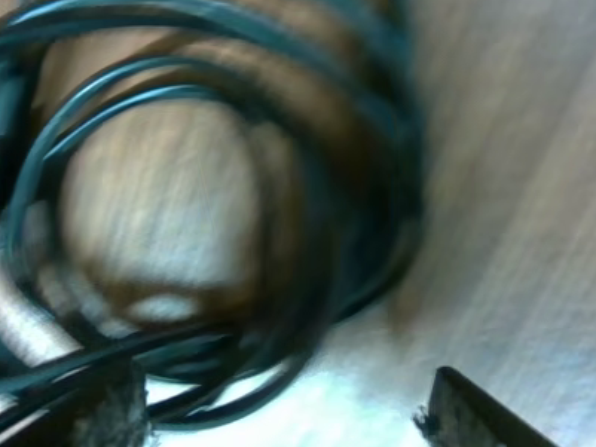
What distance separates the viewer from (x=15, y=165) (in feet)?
0.401

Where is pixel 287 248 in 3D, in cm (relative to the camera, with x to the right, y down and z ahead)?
(-0.3, 0.6, 11.5)

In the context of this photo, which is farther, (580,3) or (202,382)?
(202,382)

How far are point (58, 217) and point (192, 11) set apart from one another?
0.062 m

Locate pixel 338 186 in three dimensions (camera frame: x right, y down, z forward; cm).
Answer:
(0.9, -0.9, 11.1)

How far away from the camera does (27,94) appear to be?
0.118 metres

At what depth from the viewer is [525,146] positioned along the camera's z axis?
4.06 inches

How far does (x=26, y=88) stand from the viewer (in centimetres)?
11.8

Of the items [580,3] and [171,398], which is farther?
[171,398]

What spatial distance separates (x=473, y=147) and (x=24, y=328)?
0.124 meters

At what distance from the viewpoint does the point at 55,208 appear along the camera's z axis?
12.3 cm

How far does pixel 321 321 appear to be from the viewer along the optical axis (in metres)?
0.116

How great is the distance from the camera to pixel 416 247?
0.111 meters

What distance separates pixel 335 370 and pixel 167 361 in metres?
0.043

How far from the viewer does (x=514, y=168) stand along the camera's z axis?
0.104 m

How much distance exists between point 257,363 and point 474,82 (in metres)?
0.082

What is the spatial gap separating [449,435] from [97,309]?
0.296 ft

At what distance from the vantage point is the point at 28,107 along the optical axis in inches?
4.69

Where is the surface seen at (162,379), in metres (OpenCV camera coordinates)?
(-0.035, 0.040, 0.123)

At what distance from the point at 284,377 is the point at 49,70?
0.096 m
